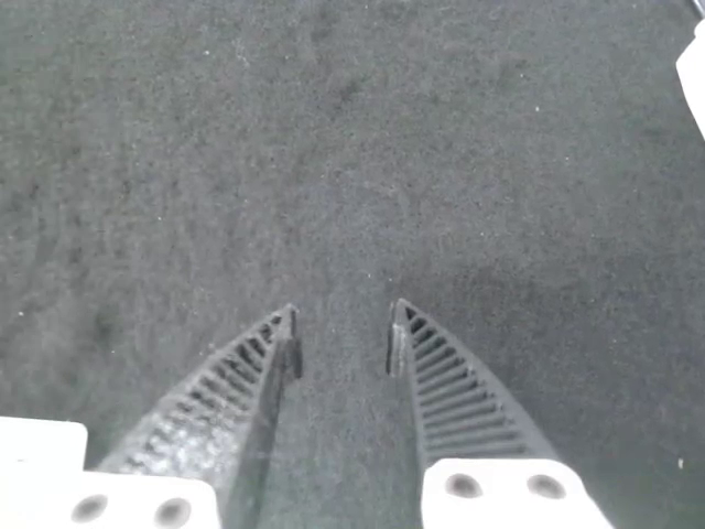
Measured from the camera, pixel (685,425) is 14 cm away.
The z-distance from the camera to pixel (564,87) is 17 cm.
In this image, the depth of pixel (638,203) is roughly 16 cm.
